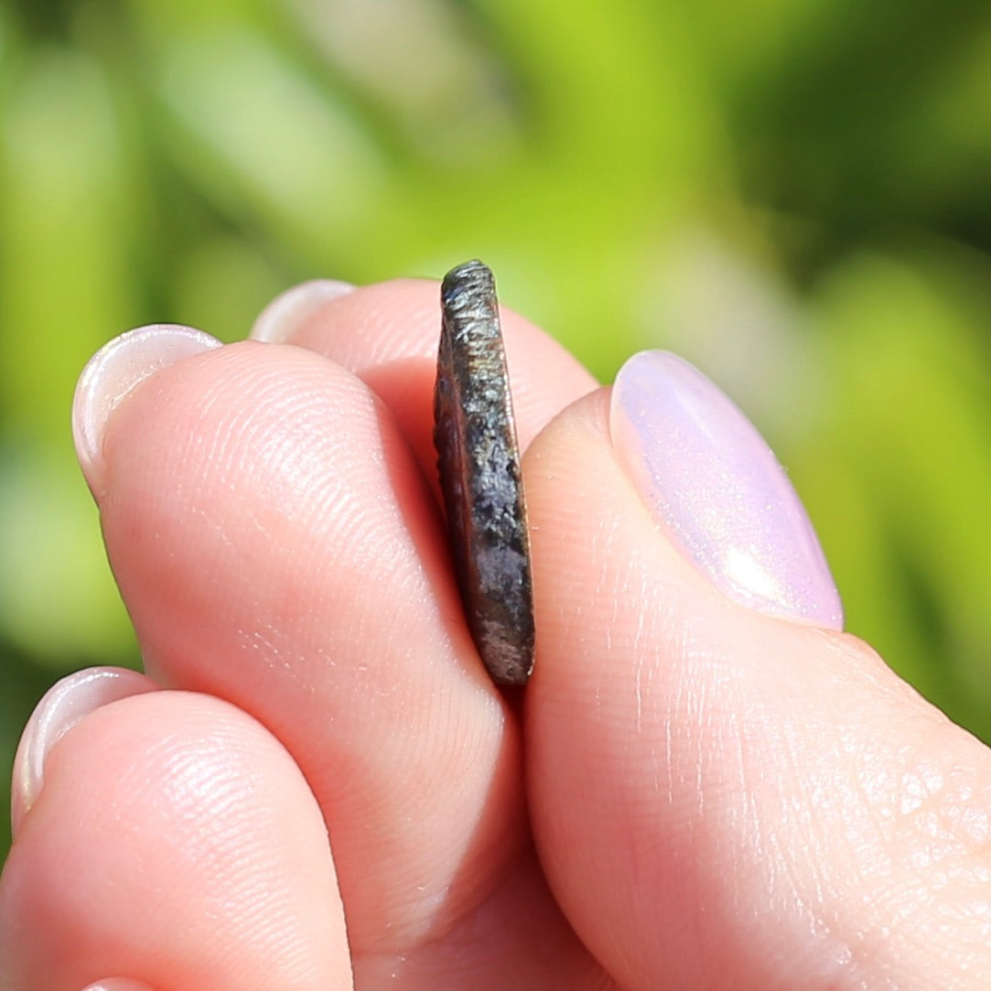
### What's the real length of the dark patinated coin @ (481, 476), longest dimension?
Probably 1.8 centimeters.

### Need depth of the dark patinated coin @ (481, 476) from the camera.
7.9 centimeters or so.

